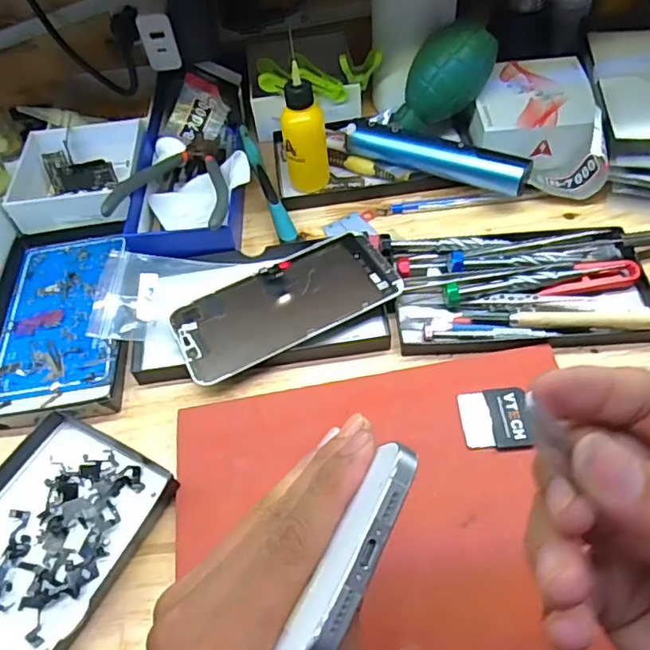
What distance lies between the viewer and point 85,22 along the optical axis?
54.9 centimetres

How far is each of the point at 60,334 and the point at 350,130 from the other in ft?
0.944

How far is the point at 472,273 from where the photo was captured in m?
0.413

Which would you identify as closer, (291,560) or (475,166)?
(291,560)

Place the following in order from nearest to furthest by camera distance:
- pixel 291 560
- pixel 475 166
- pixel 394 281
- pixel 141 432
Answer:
1. pixel 291 560
2. pixel 141 432
3. pixel 394 281
4. pixel 475 166

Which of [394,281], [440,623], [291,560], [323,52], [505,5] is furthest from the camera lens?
[323,52]

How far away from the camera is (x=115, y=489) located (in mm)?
343

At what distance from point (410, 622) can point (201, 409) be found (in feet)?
0.585

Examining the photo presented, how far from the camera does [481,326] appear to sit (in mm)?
391

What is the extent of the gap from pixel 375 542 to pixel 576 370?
79mm

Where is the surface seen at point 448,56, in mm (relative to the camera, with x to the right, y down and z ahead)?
(98, -214, 457)

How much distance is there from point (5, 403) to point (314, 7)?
1.594 ft

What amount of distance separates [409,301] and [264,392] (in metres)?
0.126

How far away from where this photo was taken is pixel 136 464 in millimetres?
352

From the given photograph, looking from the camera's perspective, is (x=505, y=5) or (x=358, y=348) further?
(x=505, y=5)

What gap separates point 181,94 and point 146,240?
0.584ft

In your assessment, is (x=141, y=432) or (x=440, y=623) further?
(x=141, y=432)

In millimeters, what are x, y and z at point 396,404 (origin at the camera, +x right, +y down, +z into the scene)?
(46, 51, 368)

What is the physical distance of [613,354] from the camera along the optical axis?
380 millimetres

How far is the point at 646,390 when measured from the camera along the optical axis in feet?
0.585

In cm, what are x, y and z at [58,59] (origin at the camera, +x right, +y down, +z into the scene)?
(-26.2, -26.1, 56.6)

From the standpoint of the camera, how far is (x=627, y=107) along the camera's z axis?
479 mm

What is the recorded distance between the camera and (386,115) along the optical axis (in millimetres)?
526
